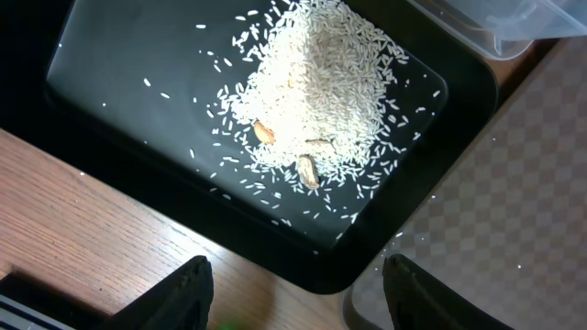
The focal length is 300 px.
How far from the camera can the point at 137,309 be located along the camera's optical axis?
6.0 cm

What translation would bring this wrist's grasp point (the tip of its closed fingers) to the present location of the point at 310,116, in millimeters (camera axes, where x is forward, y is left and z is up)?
(114, -11, 68)

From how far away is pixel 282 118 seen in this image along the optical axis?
0.691 feet

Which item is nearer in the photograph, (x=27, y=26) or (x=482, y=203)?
(x=27, y=26)

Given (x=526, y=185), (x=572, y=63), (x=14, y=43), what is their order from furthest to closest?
(x=526, y=185) → (x=572, y=63) → (x=14, y=43)

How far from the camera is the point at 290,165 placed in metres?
0.224

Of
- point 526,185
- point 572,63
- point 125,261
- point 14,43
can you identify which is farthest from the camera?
point 125,261

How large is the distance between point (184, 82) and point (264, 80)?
2.19 inches

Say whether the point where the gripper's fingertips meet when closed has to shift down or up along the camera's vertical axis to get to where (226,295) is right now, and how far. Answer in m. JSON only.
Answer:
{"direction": "down", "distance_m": 0.082}

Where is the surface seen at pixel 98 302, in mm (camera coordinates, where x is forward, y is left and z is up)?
(265, 177, -123)

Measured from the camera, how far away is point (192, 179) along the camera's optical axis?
22.7 centimetres

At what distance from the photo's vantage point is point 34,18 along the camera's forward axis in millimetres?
177

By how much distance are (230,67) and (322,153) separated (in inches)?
3.47

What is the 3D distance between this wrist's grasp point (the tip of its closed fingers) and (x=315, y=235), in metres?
0.151

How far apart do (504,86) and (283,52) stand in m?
0.158

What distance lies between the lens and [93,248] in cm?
24.9

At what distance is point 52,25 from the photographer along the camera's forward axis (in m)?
0.188

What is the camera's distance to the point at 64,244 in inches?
9.71

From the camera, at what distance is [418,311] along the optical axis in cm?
7.2

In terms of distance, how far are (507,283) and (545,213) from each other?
70 millimetres

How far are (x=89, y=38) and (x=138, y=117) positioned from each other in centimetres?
5.8

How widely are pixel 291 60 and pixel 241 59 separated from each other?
3.4 centimetres

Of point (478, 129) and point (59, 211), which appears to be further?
point (59, 211)

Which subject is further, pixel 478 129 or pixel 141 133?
pixel 141 133

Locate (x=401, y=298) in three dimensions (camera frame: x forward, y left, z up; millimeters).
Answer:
(83, -29, -37)

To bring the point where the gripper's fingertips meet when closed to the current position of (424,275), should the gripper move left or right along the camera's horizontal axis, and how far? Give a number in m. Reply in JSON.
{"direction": "right", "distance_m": 0.034}

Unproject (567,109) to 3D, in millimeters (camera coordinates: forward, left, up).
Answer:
(215, -198, 41)
